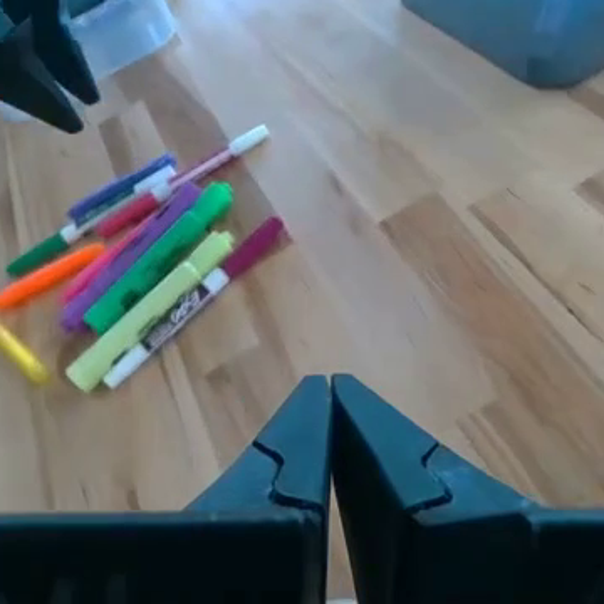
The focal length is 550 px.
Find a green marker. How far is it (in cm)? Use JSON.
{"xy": [155, 265], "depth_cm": 32.9}
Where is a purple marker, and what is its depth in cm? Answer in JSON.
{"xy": [177, 207], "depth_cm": 34.7}
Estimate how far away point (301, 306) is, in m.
0.294
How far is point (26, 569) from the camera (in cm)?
3.6
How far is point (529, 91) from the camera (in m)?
0.323
